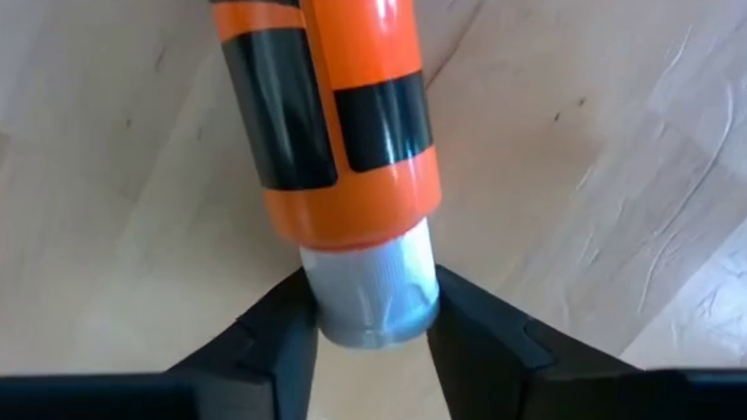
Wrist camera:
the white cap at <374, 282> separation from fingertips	1.2 in
